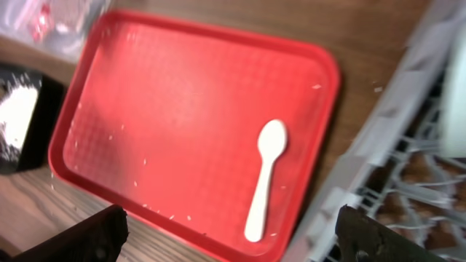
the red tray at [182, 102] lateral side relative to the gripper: left
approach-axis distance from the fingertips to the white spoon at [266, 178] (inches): 7.1
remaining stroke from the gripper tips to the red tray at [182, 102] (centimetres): 26.6
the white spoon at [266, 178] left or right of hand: right
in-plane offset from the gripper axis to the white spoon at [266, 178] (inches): right by 1.8 and down by 4.5
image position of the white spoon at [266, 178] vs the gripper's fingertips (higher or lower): higher
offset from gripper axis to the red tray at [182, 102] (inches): left by 2.9 and down by 1.5
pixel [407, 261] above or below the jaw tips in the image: below
